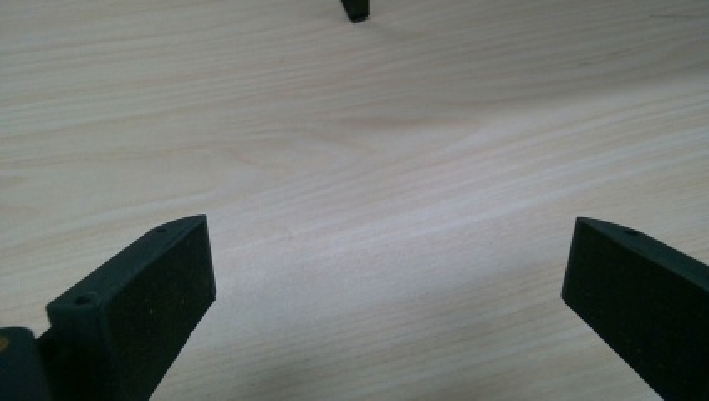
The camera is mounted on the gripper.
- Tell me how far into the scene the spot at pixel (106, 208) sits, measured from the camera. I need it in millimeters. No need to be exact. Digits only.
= 164
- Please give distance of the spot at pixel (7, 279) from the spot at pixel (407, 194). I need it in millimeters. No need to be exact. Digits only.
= 167
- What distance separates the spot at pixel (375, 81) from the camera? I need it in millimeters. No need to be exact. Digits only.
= 223
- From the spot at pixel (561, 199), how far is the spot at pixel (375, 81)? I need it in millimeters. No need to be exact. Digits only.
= 124
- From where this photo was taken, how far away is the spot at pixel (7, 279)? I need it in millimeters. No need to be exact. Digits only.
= 144
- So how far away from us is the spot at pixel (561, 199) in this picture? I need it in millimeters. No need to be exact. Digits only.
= 162
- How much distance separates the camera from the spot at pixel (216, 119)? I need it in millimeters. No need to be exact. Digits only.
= 201
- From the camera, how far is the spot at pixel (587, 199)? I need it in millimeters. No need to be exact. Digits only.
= 162
